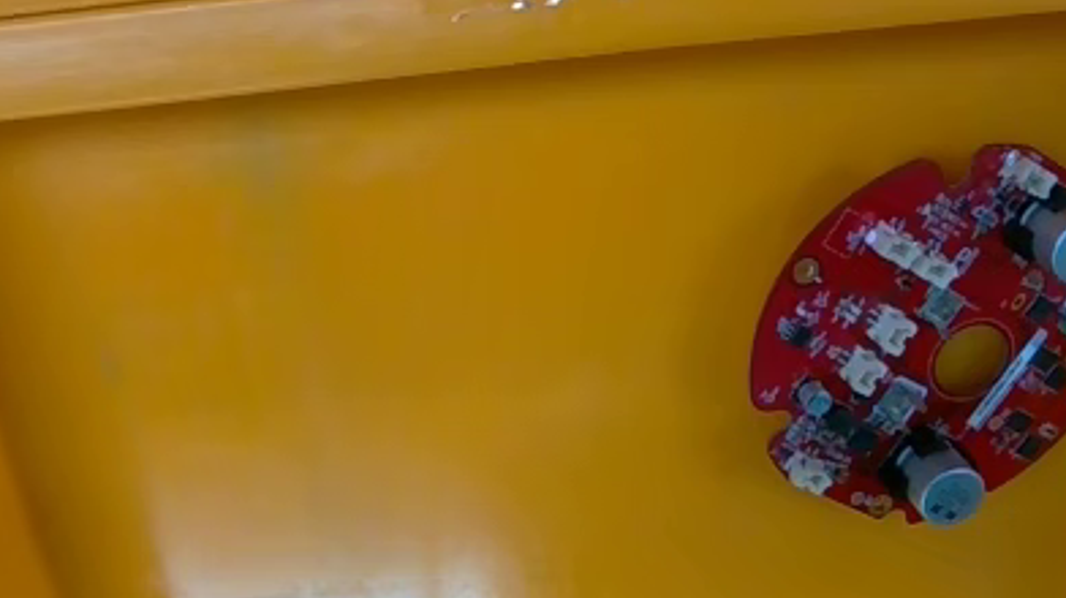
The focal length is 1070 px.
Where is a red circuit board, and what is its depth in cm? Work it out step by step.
Position in the image: (836, 297)
Opposite edges: (833, 498), (1049, 158)
Apparent size = √((1049 - 833)² + (498 - 158)²) = 403 px
Real size ≈ 9.0 cm
Depth = focal length × real size / apparent size = 1070 × 9.0 / 403 = 23.9 cm
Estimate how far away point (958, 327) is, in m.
0.239
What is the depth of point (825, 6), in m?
0.162
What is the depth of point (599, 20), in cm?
16.2
